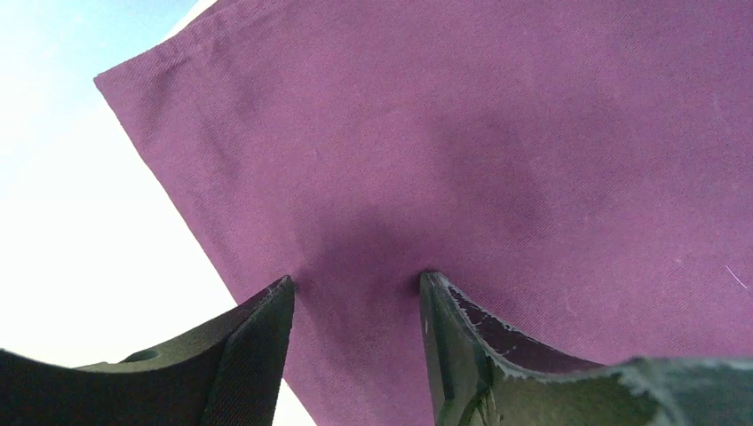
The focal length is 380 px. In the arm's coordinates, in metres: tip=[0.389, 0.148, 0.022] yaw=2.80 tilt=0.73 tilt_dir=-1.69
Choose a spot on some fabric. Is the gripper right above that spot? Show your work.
Fabric: pixel (497, 133)
Where the gripper would land: (364, 275)
Offset right in the picture ≈ 0.049 m
Offset up in the picture ≈ 0.057 m
Picture right, in the arm's axes = (cos(yaw), sin(yaw)) = (cos(2.80), sin(2.80)) = (-0.942, 0.335)
Picture up, in the arm's axes = (-sin(yaw), cos(yaw)) = (-0.335, -0.942)
Move = offset right × picture right + offset up × picture up = 0.049 × (-0.942, 0.335) + 0.057 × (-0.335, -0.942) = (-0.065, -0.037) m
Target = tip + move = (0.389, 0.148) + (-0.065, -0.037) = (0.324, 0.111) m
Length of the move = √((-0.065)² + (-0.037)²) = 0.075 m
Lined up (within 0.02 m)? 0.075 ≥ 0.02, so no
